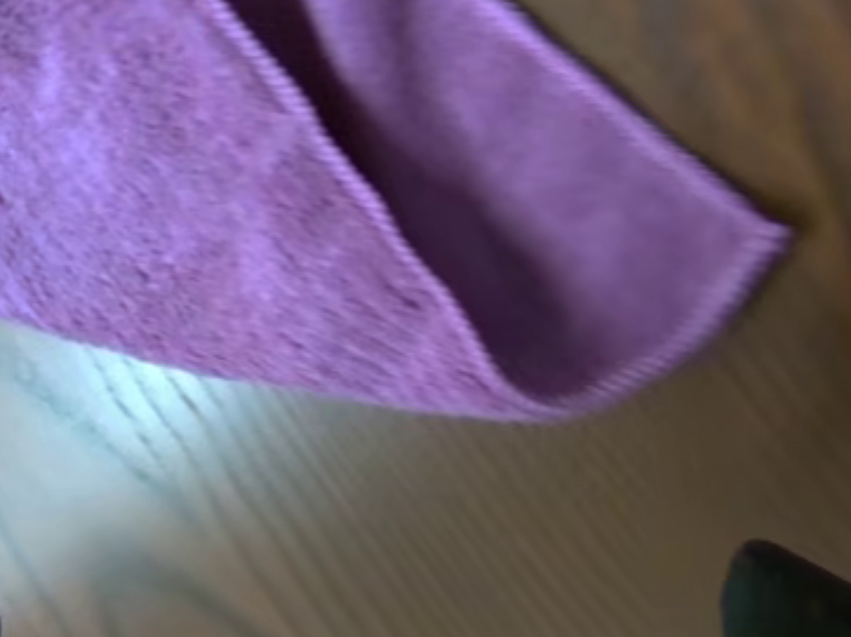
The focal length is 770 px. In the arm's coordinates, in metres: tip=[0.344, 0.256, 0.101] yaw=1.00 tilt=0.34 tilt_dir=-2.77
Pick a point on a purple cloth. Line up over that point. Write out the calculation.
Purple cloth: at (189, 130)
Spot straight below the gripper: (449, 393)
Gap right in the image ≈ -0.070 m
Gap up in the image ≈ 0.059 m
Image right, in the arm's axes = (cos(yaw), sin(yaw)) = (cos(1.00), sin(1.00)) = (0.540, 0.841)
Image up, in the arm's axes = (-sin(yaw), cos(yaw)) = (-0.841, 0.540)
Move = gap right · image right + gap up · image up = -0.070 · (0.540, 0.841) + 0.059 · (-0.841, 0.540) = (-0.087, -0.027) m
New position = tip + move = (0.344, 0.256) + (-0.087, -0.027) = (0.257, 0.229) m
Distance to move = √((-0.087)² + (-0.027)²) = 0.091 m
Already lined up (within 0.02 m)? 0.091 ≥ 0.02, so no
